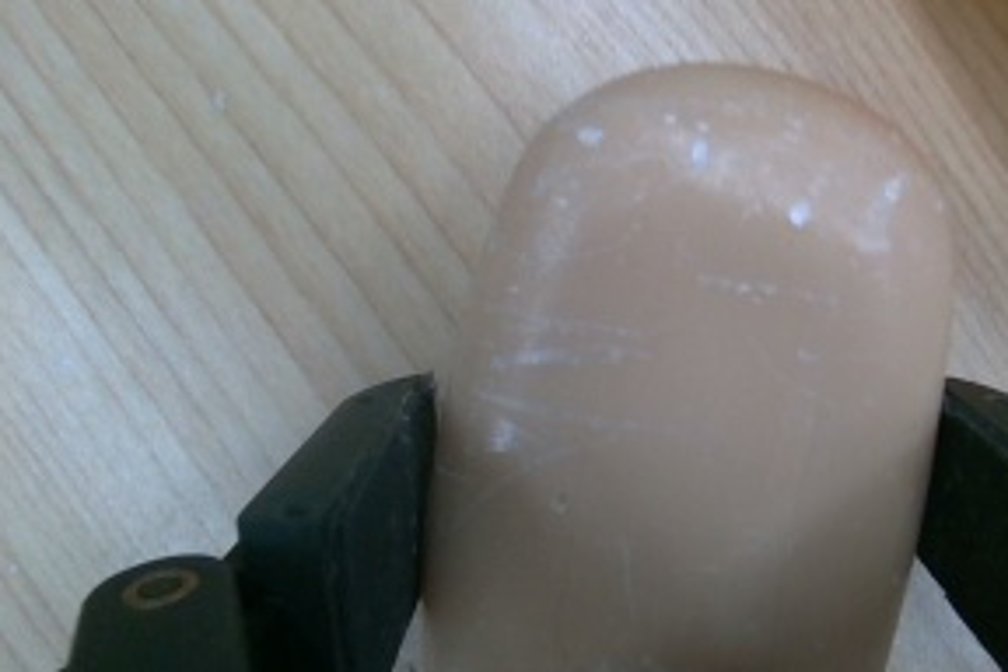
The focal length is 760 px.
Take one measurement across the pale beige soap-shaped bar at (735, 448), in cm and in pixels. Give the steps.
Physical span: about 5.4 cm
Edge pixels: (441, 423), (930, 465)
Apparent span = sqrt((930 - 441)^2 + (465 - 423)^2) = 491 px
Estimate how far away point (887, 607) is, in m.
0.083
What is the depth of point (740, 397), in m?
0.076
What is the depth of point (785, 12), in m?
0.103
